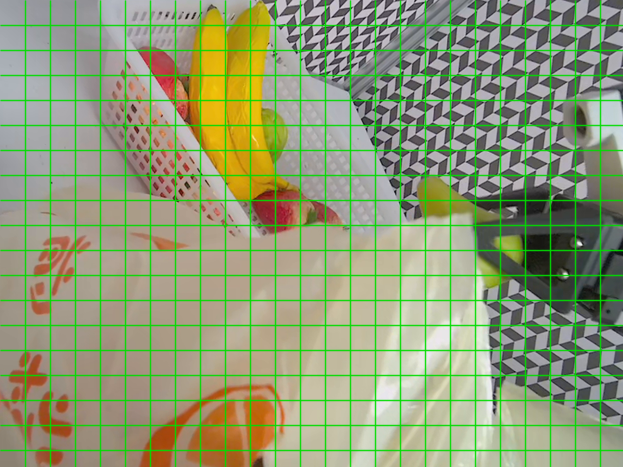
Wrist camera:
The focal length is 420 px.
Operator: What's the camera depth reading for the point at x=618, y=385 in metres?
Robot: 0.760
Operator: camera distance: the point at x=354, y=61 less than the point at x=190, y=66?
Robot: no
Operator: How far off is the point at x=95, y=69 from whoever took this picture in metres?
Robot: 0.419
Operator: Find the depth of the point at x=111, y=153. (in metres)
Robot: 0.388
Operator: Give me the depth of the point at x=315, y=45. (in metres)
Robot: 0.788
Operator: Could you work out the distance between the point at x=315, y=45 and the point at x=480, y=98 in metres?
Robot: 0.318
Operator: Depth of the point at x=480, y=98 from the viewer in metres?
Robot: 0.836
